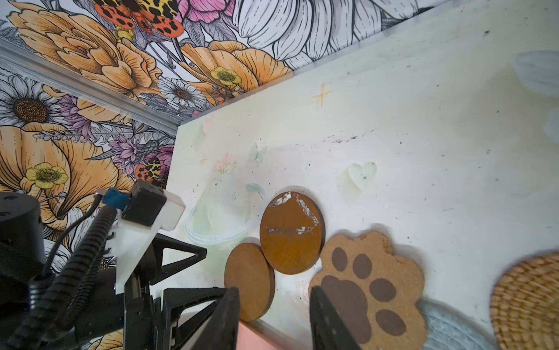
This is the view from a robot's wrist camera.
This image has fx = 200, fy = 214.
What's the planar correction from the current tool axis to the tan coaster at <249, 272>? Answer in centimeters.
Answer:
4.2cm left, 17.2cm down
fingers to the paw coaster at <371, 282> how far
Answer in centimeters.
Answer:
15.8cm
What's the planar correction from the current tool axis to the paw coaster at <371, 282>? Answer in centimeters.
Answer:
10.1cm right, 9.2cm down
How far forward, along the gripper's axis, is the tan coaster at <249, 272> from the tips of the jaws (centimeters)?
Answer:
15.8cm
